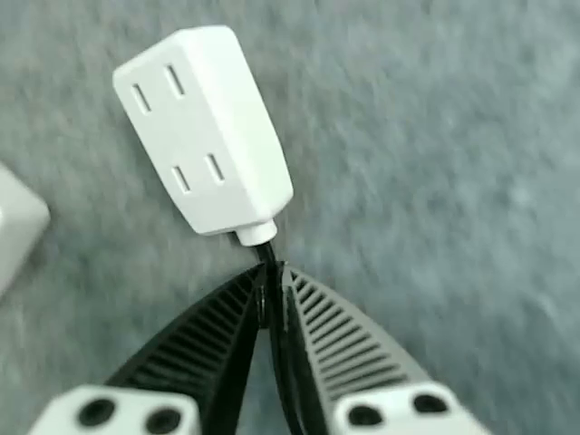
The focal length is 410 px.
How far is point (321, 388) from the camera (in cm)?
8.4
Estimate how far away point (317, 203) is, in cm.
12.9
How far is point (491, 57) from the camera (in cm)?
11.3
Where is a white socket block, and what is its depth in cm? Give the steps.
Pixel: (204, 126)
Edges: (164, 39), (261, 243)
Size in pixels = √((261 − 164)² + (243 − 39)²) = 226 px
True size ≈ 6.3 cm
Distance = focal length × true size ÷ size in pixels = 410 × 6.3 ÷ 226 = 11.4 cm
